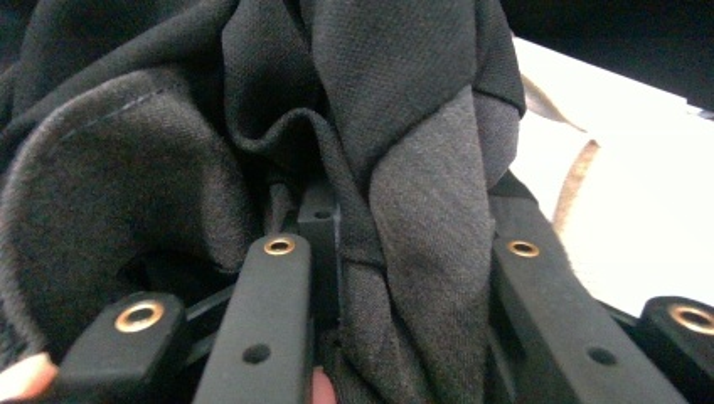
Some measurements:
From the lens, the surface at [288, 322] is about 5.9 centimetres away.
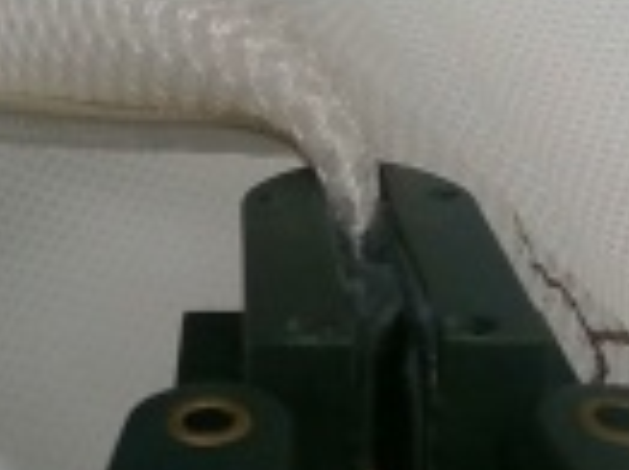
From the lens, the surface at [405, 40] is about 28.3 centimetres away.
